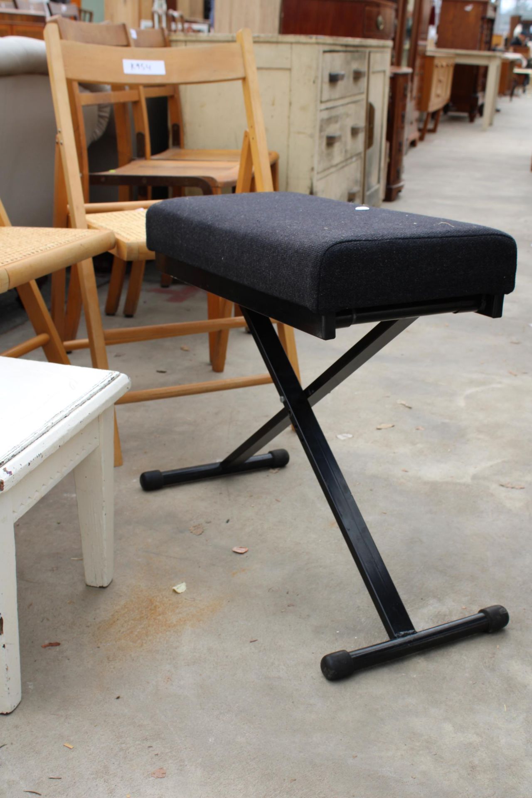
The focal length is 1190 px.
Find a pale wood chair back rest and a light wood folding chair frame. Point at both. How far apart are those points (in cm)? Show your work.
Pale wood chair back rest: at (150, 75), depth ≈ 226.5 cm
Light wood folding chair frame: at (89, 215), depth ≈ 238.5 cm
Offset in the image plane ≈ 28.1 cm
Depth offset = 238.5 - 226.5 = 12.0 cm
Total distance = √(offset in the image plane² + depth offset²) = √(28.1² + 12.0²) = 30.6 cm
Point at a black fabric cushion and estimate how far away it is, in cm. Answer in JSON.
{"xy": [332, 249], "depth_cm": 150.0}
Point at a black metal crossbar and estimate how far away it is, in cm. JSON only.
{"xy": [332, 493], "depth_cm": 168.5}
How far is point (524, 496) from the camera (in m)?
2.079
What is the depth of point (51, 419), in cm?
157.5
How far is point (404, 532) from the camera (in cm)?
196.8
